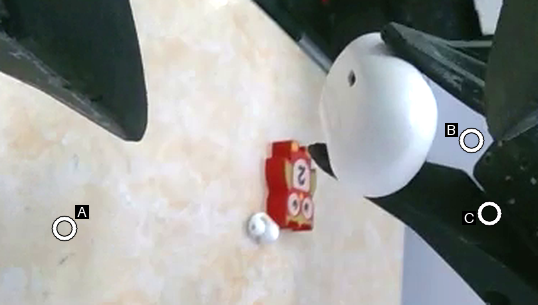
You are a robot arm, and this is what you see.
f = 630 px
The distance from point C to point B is 64 centimetres.
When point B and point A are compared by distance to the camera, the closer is point A.
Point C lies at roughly 23 centimetres from the camera.
